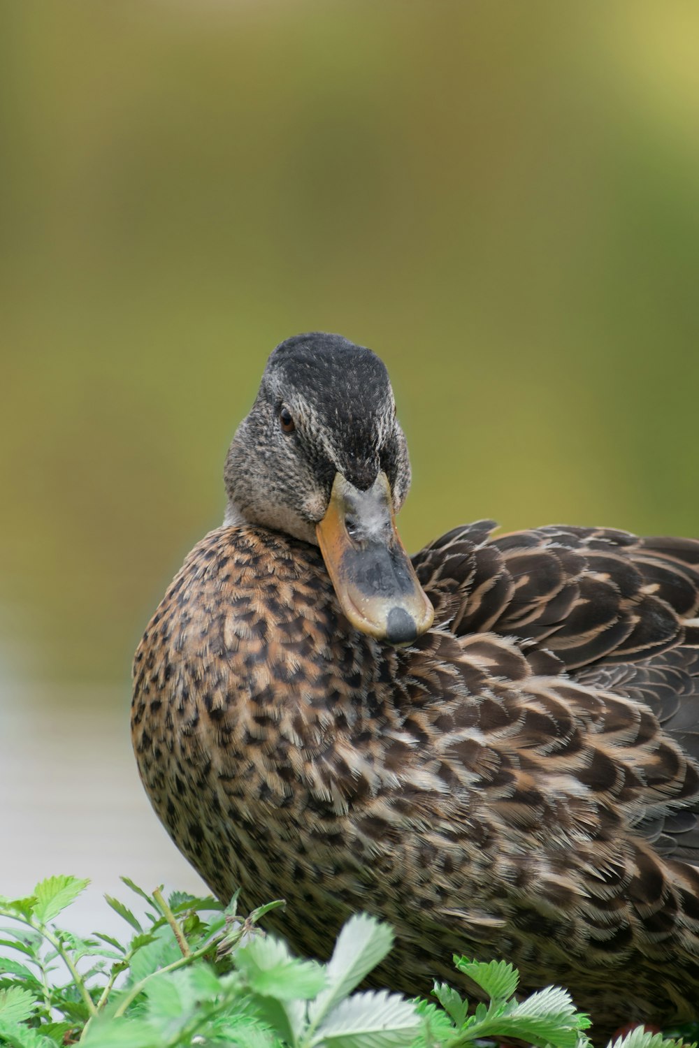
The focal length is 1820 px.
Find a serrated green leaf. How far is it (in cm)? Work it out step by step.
Pixel: (352, 960)
Edge pixels: (312, 1022), (377, 920)
Size in the image = sqrt((377 - 312)**2 + (1022 - 920)**2) = 121 px
True size ~ 3.0 cm
Depth = focal length * true size / size in the image = 1820 * 3.0 / 121 = 45.1 cm
